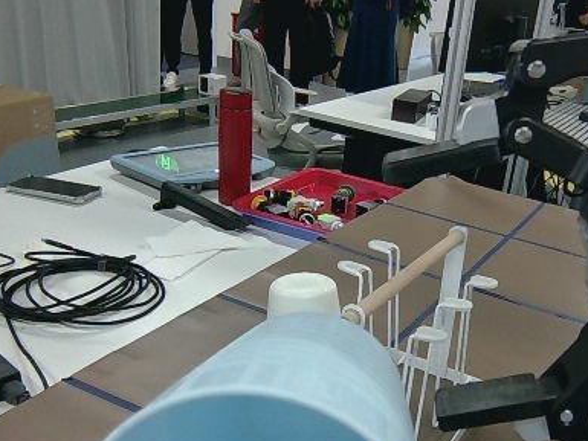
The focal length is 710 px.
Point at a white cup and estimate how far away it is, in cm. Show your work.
Position in the image: (303, 290)
Edge pixels: (269, 296), (336, 291)
Span in pixels = √((336 - 269)² + (296 - 291)²) = 67 px
Real span ≈ 5.7 cm
Distance = focal length · real span / span in pixels = 710 · 5.7 / 67 = 60.4 cm
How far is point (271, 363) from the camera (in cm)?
16.3
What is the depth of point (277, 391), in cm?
14.6
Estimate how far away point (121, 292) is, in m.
1.031
